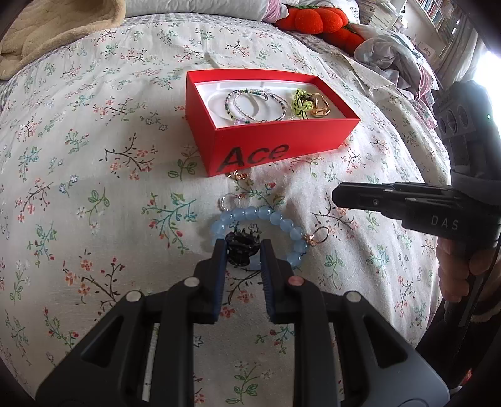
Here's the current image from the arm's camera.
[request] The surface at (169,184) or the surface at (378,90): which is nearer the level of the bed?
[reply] The surface at (169,184)
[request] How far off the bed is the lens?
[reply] Approximately 0.142m
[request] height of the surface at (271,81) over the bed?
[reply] Approximately 0.045m
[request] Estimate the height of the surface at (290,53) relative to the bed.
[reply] Approximately 0.016m
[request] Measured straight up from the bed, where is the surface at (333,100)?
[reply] Approximately 0.048m
